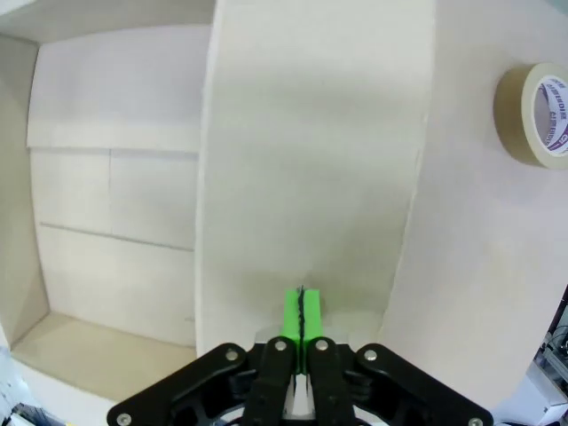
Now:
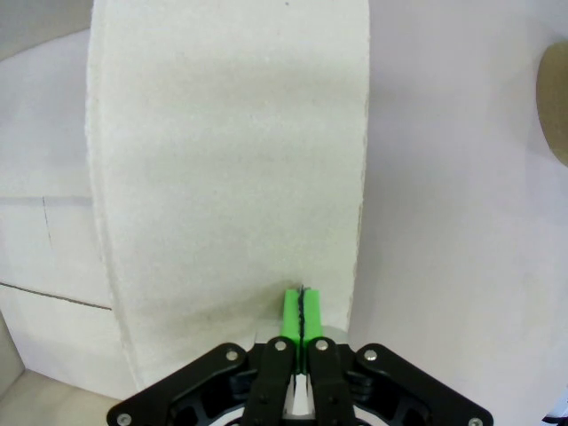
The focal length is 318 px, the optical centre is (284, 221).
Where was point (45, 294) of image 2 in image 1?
[94, 233]
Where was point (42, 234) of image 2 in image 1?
[104, 180]
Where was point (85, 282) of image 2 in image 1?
[137, 222]
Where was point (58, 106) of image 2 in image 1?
[137, 80]
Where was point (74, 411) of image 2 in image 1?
[100, 343]
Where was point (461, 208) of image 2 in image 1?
[431, 183]
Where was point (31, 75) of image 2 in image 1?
[113, 53]
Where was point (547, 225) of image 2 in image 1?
[502, 206]
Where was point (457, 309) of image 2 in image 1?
[428, 263]
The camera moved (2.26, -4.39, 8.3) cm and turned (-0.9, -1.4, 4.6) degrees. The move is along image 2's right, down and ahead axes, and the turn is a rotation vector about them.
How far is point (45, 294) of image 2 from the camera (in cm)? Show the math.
In image 1: (94, 233)
Lens distortion: too large to triangulate
Depth ~ 23.4 cm
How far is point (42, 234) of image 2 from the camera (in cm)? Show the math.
In image 1: (104, 180)
Lens distortion: too large to triangulate
Depth ~ 21.7 cm
